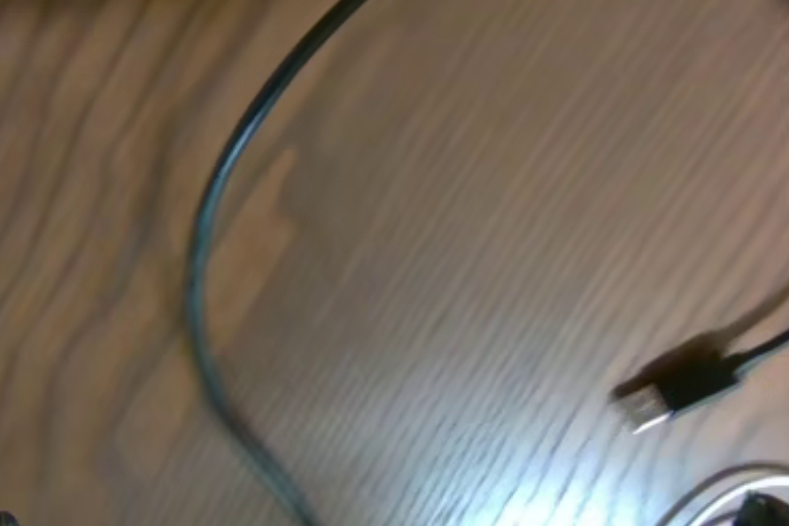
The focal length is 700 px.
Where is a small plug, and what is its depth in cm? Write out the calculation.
Location: (689, 375)
Opposite edges: (621, 409), (726, 356)
Size in the image = sqrt((726 - 621)^2 + (409 - 356)^2) = 118 px
Physical size ≈ 4.2 cm
Depth = focal length * physical size / size in the image = 700 * 4.2 / 118 = 24.9 cm
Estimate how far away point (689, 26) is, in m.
0.223
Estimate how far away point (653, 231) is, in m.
0.235
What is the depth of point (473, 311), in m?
0.234
